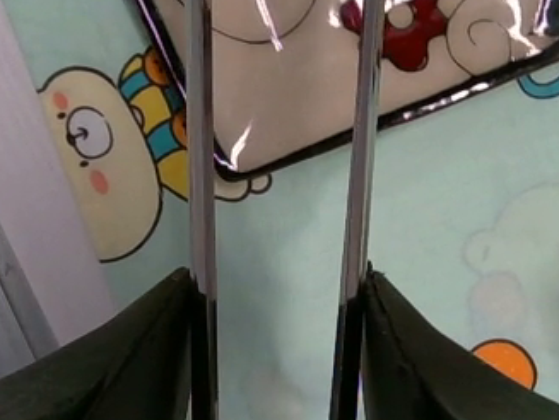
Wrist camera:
Which is closer: the surface at (159, 337), the surface at (513, 125)? Of the two, the surface at (159, 337) and the surface at (513, 125), the one nearest the camera is the surface at (159, 337).
Which is closer: the surface at (175, 245), the surface at (178, 289)? Of the two, the surface at (175, 245) and the surface at (178, 289), the one nearest the camera is the surface at (178, 289).
The surface at (458, 103) and the surface at (238, 19): distance? No need to be exact. From the surface at (458, 103) to the surface at (238, 19) it is 9 centimeters.
How far do you reckon the surface at (513, 125) is from the surface at (178, 289)? No need to be exact. The Euclidean distance from the surface at (513, 125) to the surface at (178, 289) measures 17 centimeters.
Distance, the surface at (159, 337) to the surface at (48, 349)? No need to be exact. The distance of the surface at (159, 337) from the surface at (48, 349) is about 18 centimeters.
How far does the camera sit from the surface at (238, 19)? No need to be exact. The distance between the camera and the surface at (238, 19) comes out to 24 centimeters.
Tell me how far into the scene the surface at (458, 103) sits, measured from the camera. No need to be exact. The surface at (458, 103) is at a depth of 25 centimeters.
Estimate the distance from the camera to the surface at (48, 349). No need to be exact. The distance between the camera and the surface at (48, 349) comes out to 27 centimeters.
